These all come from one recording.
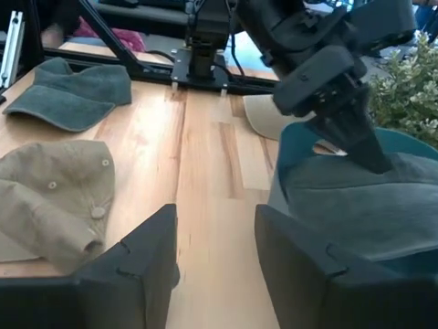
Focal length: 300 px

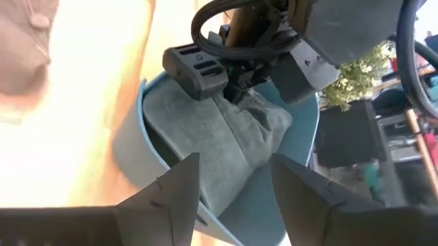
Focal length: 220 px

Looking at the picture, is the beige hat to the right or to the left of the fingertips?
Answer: Left
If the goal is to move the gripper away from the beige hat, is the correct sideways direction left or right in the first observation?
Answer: Right
